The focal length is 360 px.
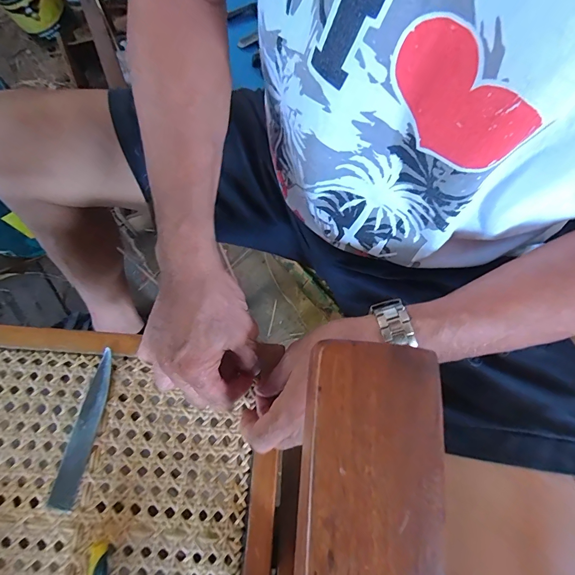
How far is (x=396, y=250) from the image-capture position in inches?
12.57

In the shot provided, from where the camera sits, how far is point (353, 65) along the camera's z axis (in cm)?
20.4

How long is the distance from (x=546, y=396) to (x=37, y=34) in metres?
1.552

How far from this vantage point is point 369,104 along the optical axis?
22.3 cm

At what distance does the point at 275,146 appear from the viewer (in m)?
0.357

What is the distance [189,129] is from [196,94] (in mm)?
28

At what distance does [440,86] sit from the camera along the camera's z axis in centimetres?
19.8

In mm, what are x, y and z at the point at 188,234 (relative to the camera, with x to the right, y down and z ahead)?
(-75, -40, 272)

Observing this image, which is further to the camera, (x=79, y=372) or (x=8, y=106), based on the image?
(x=8, y=106)

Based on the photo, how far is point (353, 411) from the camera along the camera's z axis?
0.097 meters

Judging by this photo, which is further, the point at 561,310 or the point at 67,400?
the point at 67,400

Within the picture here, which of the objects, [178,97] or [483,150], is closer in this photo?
[483,150]

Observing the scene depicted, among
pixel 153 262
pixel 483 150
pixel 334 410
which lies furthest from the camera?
pixel 153 262

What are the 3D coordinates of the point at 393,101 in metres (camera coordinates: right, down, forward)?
(0.065, -0.114, 0.220)

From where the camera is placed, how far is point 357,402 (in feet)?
0.320

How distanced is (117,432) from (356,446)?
31.9 centimetres

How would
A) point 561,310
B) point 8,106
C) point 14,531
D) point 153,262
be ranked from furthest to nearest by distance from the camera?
point 153,262 > point 8,106 > point 14,531 > point 561,310

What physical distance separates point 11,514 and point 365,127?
1.418ft

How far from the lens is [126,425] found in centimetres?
34.3

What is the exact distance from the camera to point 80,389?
0.353 m

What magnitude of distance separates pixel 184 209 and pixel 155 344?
0.380 feet

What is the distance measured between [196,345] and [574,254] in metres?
0.292

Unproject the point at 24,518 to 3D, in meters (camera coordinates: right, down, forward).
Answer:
(-0.231, 0.203, 0.317)
